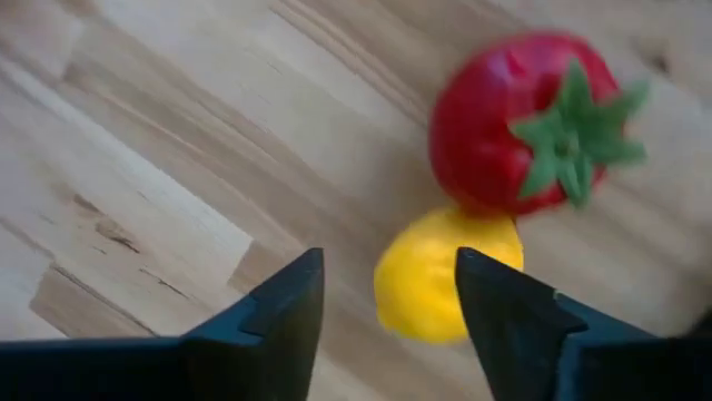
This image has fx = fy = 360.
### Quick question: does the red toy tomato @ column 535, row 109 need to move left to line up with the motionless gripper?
yes

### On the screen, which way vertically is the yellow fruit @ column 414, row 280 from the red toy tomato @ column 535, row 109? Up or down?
down

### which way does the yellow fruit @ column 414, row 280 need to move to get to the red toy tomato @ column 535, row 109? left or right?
right

